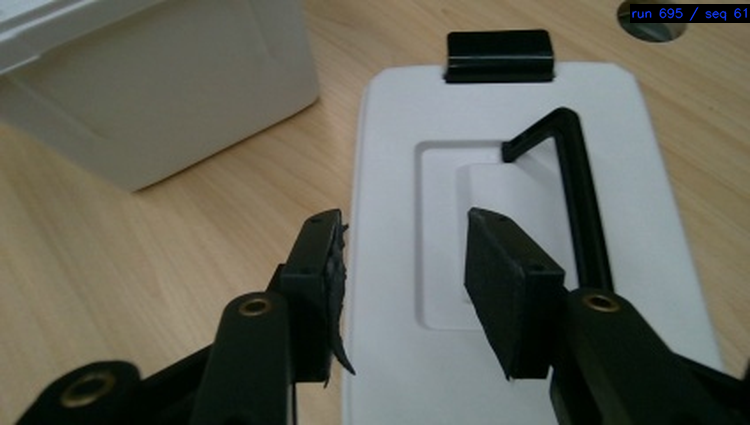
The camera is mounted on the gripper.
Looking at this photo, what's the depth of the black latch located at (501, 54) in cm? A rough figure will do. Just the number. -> 23
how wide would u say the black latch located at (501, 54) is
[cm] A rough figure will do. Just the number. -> 3
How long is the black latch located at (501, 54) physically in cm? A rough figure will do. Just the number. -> 6
